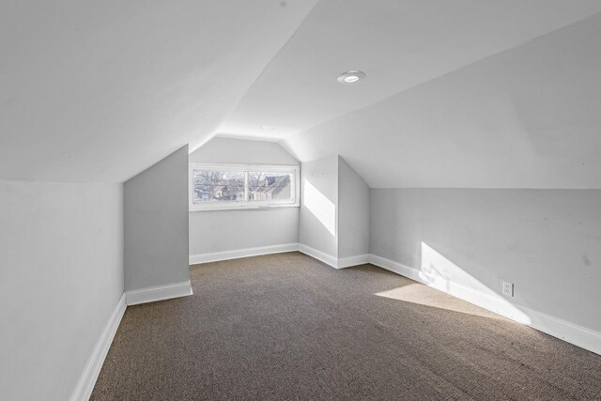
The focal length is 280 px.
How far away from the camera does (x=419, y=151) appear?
292cm

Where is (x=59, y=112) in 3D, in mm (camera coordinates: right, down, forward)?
(-562, -206, 654)

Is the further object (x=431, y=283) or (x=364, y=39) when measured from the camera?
(x=431, y=283)

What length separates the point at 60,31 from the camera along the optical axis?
1.31 feet

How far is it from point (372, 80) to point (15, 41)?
210 centimetres

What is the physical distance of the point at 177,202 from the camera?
9.89ft

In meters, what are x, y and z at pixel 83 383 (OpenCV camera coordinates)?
(-1.22, 1.03, 1.57)

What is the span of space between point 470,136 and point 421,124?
1.36ft

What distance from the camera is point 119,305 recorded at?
2557 millimetres

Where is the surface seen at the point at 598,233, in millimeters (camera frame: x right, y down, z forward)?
(2269, 250, 2131)

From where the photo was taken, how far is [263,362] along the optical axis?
1968 mm

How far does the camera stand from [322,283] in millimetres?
3531

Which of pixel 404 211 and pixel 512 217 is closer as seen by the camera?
pixel 512 217

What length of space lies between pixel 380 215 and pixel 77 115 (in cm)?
391

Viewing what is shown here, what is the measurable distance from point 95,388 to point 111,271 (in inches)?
34.2

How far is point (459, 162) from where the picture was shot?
8.96ft

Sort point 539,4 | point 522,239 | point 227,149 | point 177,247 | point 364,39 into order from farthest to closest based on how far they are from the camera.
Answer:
point 227,149, point 177,247, point 522,239, point 364,39, point 539,4

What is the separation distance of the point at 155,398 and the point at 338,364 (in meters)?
1.15

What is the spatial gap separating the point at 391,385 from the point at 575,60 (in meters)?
2.11

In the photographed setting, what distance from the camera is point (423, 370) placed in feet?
6.18

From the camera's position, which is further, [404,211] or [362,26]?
[404,211]

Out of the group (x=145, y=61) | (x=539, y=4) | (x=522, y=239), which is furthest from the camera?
(x=522, y=239)

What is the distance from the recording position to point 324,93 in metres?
2.46
